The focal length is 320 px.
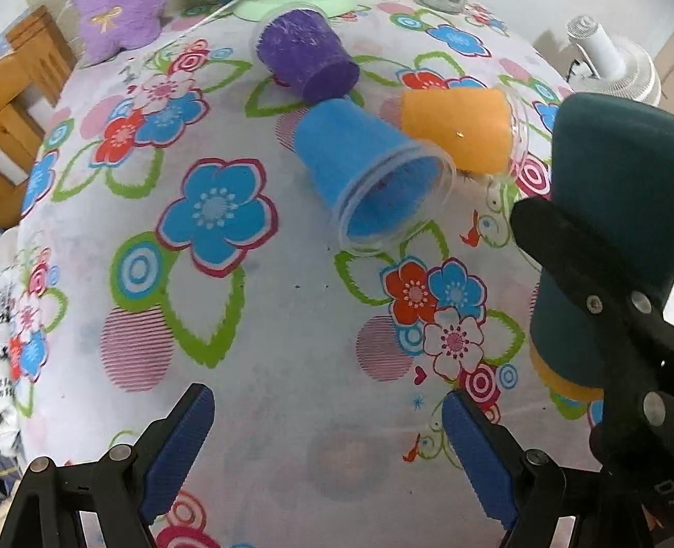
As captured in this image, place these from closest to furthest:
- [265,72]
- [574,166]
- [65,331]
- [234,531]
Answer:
1. [574,166]
2. [234,531]
3. [65,331]
4. [265,72]

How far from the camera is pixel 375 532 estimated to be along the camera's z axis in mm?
143

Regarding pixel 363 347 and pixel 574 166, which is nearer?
pixel 574 166

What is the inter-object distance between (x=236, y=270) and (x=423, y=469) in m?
0.169

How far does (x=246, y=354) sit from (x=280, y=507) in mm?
96

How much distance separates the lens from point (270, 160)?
225 millimetres

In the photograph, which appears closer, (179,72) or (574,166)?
(574,166)

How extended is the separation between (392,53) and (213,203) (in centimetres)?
26.0

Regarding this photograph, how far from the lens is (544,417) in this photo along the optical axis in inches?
6.70

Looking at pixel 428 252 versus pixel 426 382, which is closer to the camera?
pixel 426 382

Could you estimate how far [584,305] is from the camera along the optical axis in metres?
0.067

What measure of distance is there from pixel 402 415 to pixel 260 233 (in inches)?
5.69

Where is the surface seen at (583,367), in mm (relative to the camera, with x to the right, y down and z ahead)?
(92, 32, 88)

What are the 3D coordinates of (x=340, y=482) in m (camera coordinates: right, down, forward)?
(0.003, 0.118, 0.154)

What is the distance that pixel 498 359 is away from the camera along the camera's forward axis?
0.183m

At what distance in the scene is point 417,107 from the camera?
18.7 cm

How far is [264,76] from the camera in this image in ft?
0.863

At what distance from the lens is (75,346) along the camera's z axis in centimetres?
16.7

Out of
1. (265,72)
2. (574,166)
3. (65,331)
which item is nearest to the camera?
(574,166)

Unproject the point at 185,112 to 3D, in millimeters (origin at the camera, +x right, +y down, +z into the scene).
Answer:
(-137, -153, 244)

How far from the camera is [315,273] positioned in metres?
0.196

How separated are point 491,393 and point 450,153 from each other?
162 mm

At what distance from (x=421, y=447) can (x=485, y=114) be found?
0.703ft
